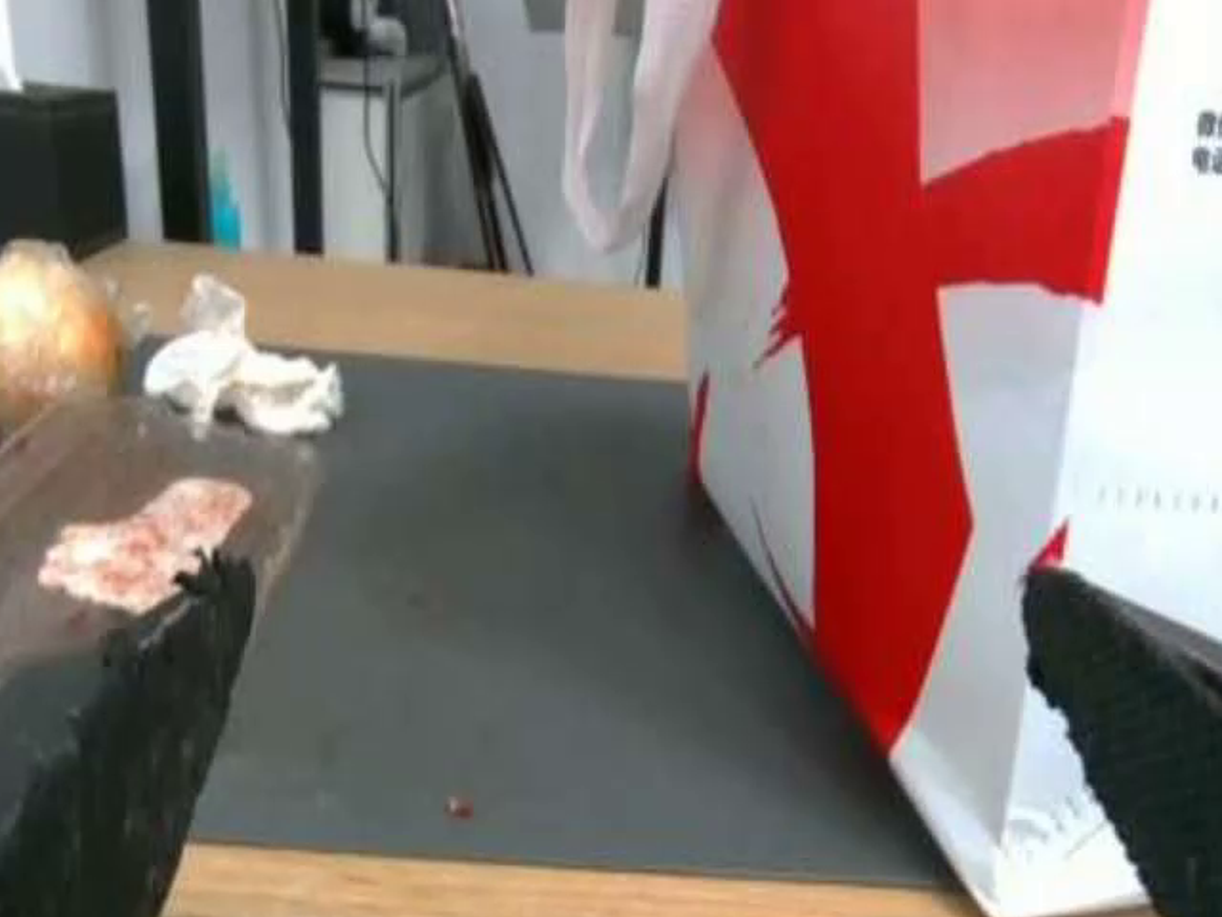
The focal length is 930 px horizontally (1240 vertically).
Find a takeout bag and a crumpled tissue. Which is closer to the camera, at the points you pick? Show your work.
Takeout bag: at (986, 287), depth ≈ 24.2 cm
Crumpled tissue: at (241, 379), depth ≈ 51.5 cm
Comparison: 24.2 < 51.5
Closer: takeout bag
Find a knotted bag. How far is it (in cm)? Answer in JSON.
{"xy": [31, 333], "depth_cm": 48.7}
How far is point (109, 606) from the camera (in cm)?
34.2
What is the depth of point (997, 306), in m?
0.241
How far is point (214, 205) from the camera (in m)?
1.153
